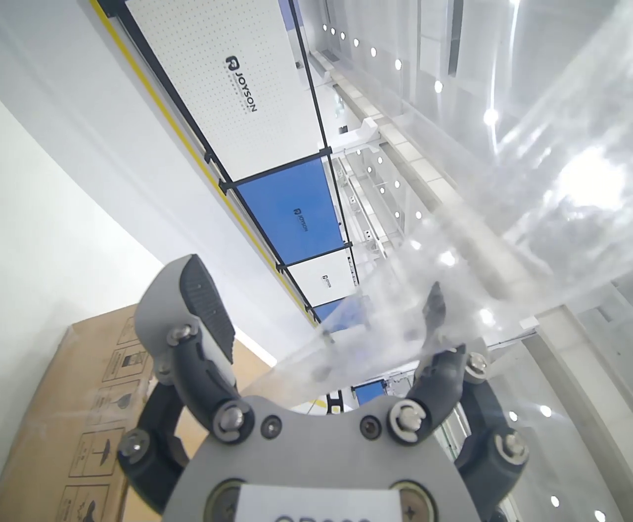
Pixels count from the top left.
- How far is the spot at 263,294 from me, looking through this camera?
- 2.707 m
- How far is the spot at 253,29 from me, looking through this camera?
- 1.544 m
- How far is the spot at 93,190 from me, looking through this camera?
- 1.015 m
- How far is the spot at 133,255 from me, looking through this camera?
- 0.406 m
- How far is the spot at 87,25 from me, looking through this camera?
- 1.164 m
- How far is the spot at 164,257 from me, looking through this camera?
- 1.355 m
